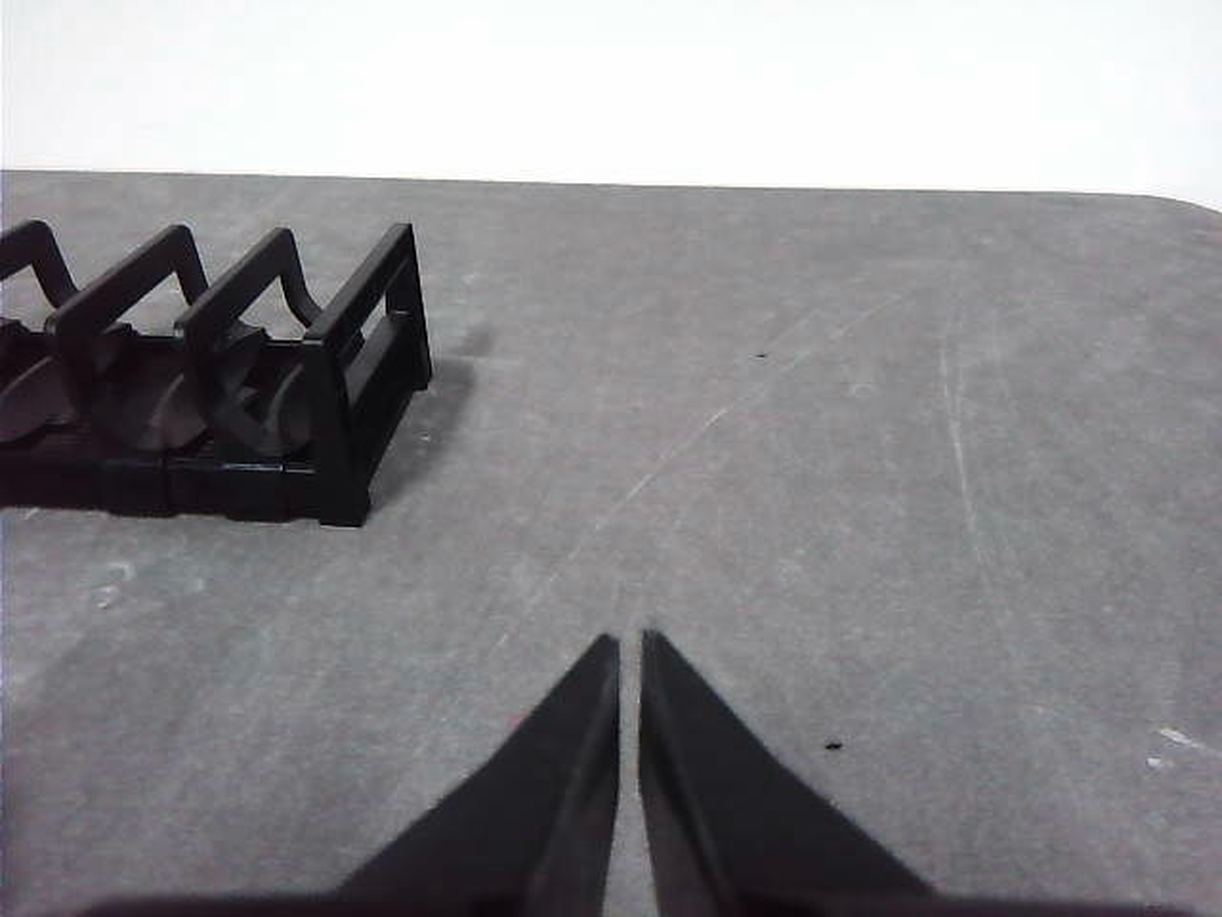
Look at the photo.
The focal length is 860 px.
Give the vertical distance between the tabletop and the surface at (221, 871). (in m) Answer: 0.000
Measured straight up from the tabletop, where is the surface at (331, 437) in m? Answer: 0.036
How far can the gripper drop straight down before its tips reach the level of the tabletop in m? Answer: 0.113
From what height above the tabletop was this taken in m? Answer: 0.207
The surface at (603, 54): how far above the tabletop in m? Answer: 0.094
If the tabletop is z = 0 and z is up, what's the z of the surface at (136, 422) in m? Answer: 0.026
